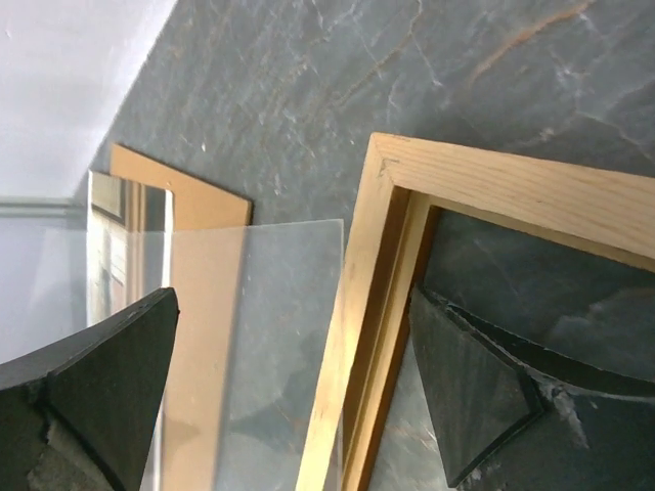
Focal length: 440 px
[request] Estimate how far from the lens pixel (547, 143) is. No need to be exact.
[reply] 122 mm
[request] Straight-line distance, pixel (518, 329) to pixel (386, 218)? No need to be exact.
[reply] 51 mm
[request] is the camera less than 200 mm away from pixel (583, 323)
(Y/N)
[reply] Y
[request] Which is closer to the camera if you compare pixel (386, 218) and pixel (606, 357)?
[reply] pixel (606, 357)
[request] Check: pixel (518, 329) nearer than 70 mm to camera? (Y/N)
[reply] N
